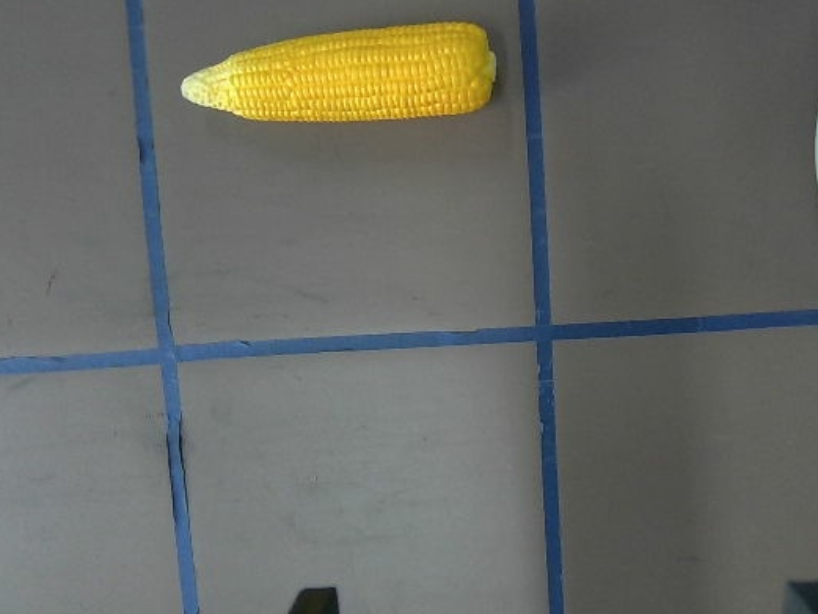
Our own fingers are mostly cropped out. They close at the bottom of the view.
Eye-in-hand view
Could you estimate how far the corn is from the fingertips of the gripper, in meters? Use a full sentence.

Measured from the fingertips, the corn is 0.333 m away.

